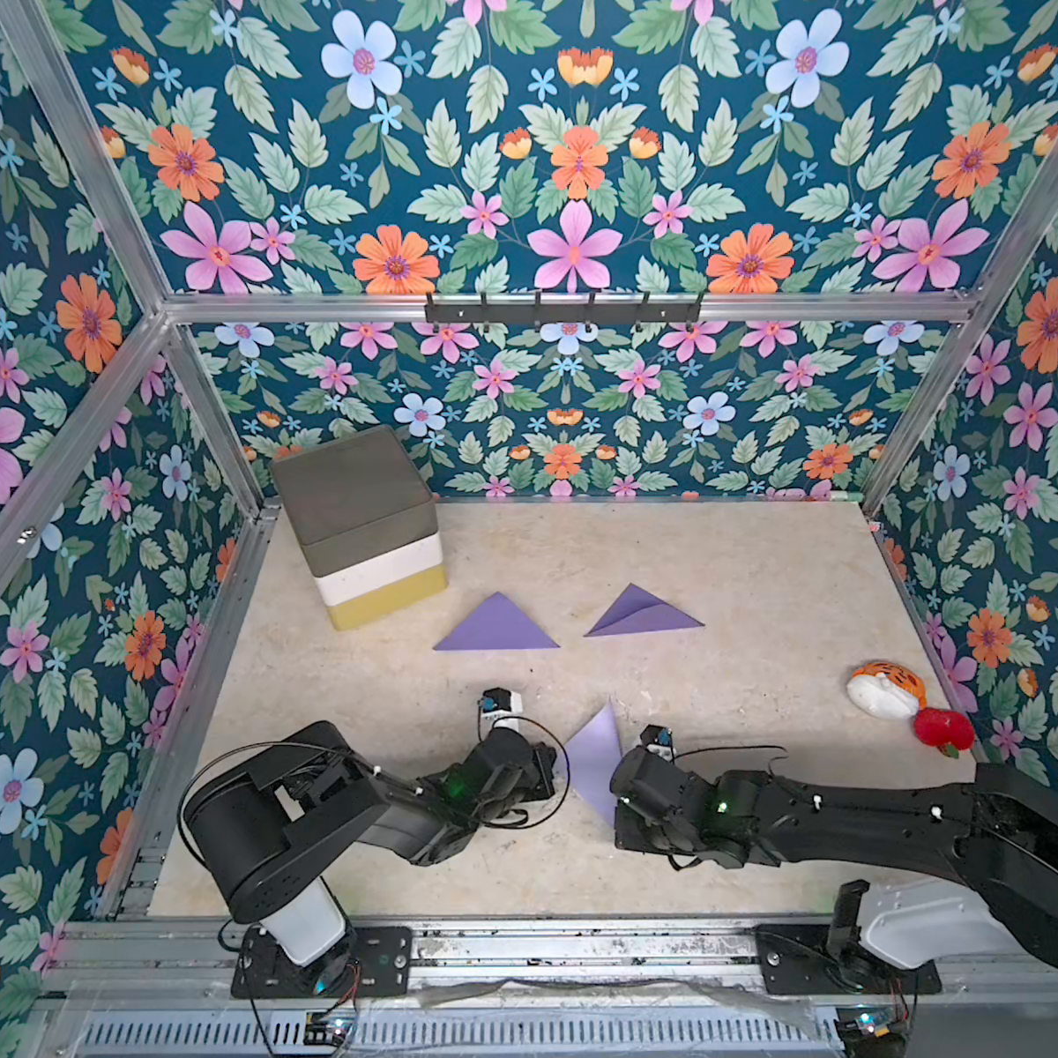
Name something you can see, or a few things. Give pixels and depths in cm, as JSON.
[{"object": "orange white plush toy", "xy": [882, 689], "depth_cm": 90.8}]
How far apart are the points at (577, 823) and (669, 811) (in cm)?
24.1
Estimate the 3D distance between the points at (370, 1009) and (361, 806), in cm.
40.5
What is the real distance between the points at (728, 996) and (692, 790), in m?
0.268
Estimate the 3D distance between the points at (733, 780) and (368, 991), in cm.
48.0
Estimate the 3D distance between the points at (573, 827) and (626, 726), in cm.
16.4
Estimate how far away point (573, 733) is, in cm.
92.4
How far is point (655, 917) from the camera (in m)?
0.804
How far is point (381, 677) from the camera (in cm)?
99.7
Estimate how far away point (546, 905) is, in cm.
79.5
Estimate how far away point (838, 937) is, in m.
0.657
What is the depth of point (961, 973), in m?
0.743
